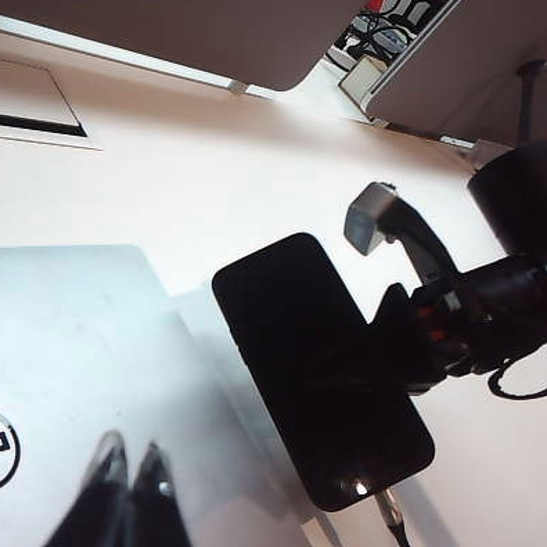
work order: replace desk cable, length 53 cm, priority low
1. sideways offset the phone located at <321, 367> vs gripper
Report lengths in m.
0.084 meters right
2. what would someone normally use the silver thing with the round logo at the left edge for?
it looks like a closed laptop, which is normally used for computer work like writing, browsing and running programs.
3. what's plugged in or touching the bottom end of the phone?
a cable
4. After a 0.4 meters push forward along its pointing axis, is the end effector still shy of the phone located at <321, 367>?
no
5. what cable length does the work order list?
the work order lists a cable length of 53 cm.
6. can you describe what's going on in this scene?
a white desk is seen from above, with a black phone near the middle and a silver, laptop-like thing with a round logo on the left. a black mechanical arm or stand reaches in from the right, and two dark gripper tips show at the bottom. along the top there are big dark panels, with a jumble of cables visible in the gap between them.
